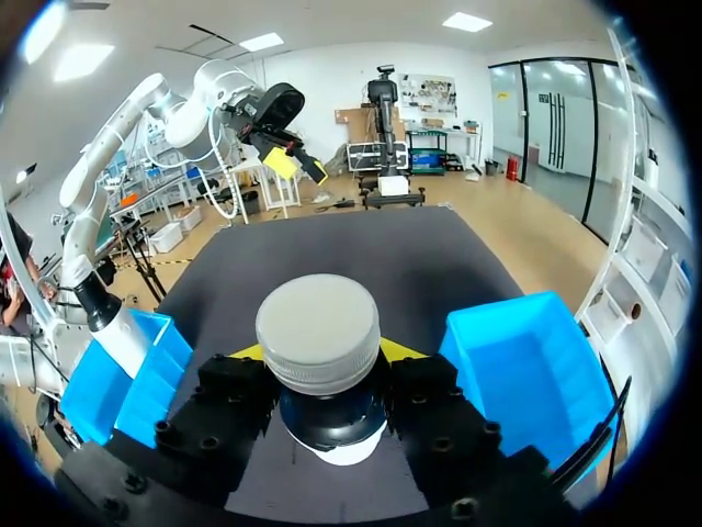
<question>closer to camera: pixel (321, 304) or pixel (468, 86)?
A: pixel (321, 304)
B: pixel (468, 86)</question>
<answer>A: pixel (321, 304)</answer>
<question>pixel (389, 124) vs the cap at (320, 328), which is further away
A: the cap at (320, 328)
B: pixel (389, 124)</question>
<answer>B: pixel (389, 124)</answer>
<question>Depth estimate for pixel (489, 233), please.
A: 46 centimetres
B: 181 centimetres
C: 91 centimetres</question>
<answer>B: 181 centimetres</answer>
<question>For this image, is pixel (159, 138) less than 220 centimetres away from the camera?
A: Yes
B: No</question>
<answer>B: No</answer>
